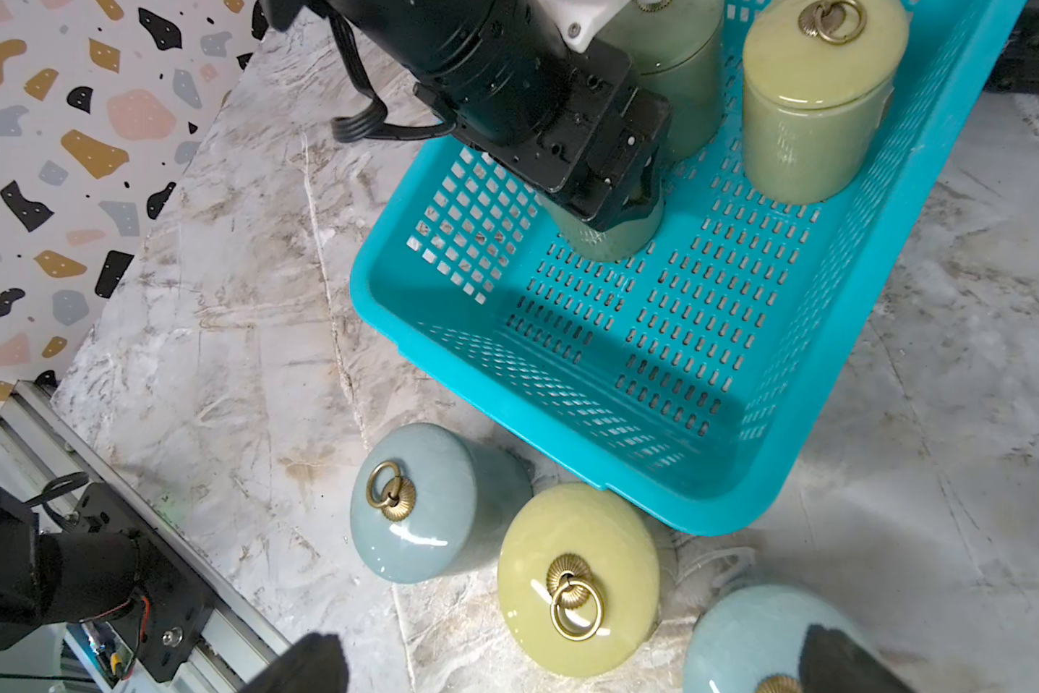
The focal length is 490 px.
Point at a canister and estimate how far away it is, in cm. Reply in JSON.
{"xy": [828, 39], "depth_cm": 24.3}
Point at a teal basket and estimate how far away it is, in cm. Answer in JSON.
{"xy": [660, 367], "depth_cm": 32.6}
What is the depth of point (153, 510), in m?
0.45
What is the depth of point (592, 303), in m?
0.35
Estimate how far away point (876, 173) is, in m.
0.27
